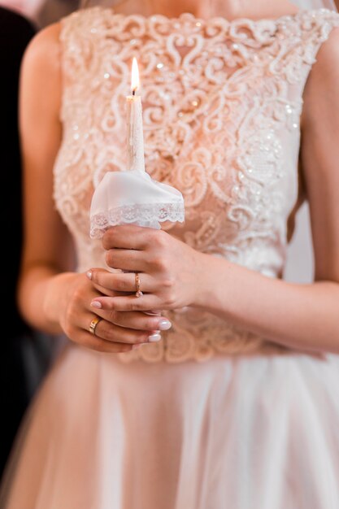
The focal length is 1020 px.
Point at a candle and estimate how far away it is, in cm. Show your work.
Pixel: (135, 124)
Endpoints: (134, 58), (136, 169)
Size in pixels = √((136 - 134)² + (169 - 58)²) = 111 px
True size ≈ 14.5 cm
Distance from the camera = focal length · true size / size in pixels = 1020 · 14.5 / 111 = 133.2 cm
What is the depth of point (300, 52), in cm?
178.2
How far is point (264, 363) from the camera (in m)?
1.792
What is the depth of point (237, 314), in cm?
167.0
